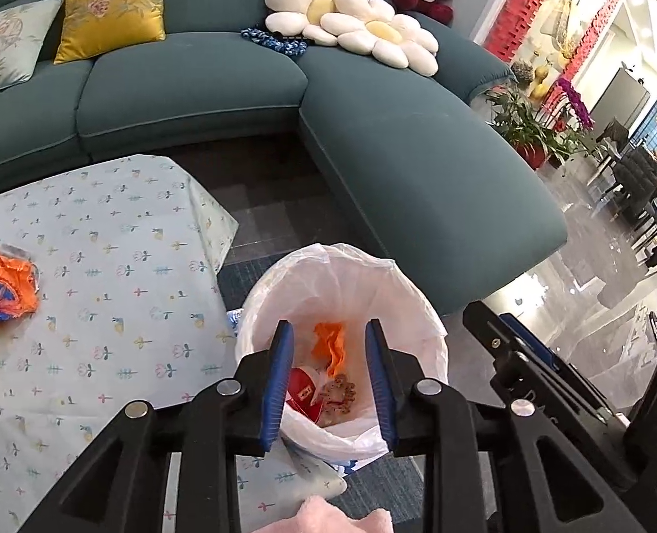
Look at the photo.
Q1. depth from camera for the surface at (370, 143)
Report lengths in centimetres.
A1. Depth: 70.9 cm.

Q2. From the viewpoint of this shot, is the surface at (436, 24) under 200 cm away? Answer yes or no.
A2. yes

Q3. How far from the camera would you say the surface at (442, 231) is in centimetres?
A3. Maybe 60.3 cm.

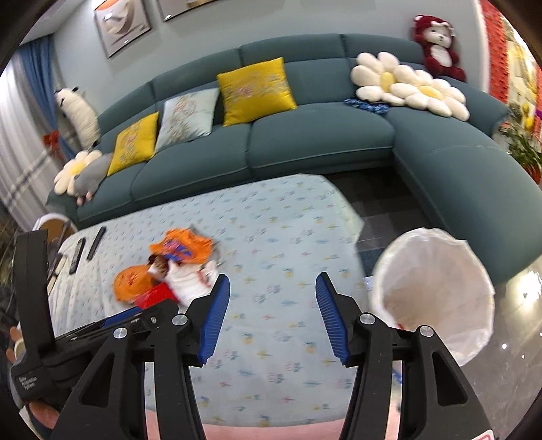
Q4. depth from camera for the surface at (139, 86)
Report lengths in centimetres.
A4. Depth: 118.8 cm.

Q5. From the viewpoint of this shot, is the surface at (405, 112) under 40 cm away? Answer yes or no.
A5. no

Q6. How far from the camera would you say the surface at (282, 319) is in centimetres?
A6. Maybe 31.0 cm.

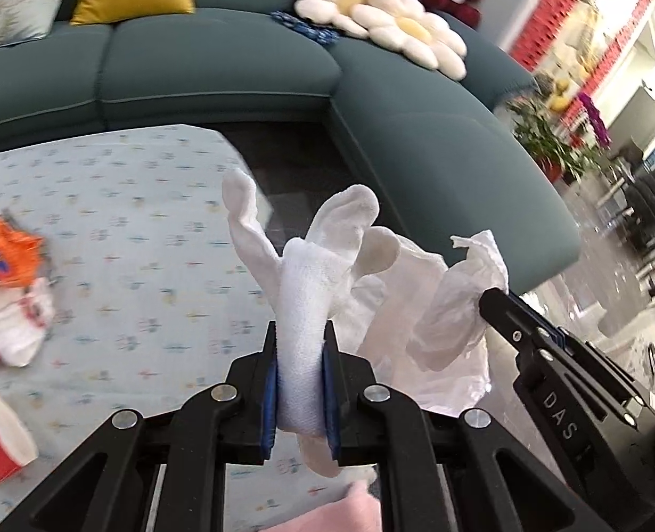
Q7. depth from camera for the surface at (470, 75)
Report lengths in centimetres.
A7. Depth: 118.9 cm.

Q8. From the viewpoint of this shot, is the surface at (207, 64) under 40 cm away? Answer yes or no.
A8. no

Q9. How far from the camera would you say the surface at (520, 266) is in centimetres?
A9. Maybe 66.7 cm.

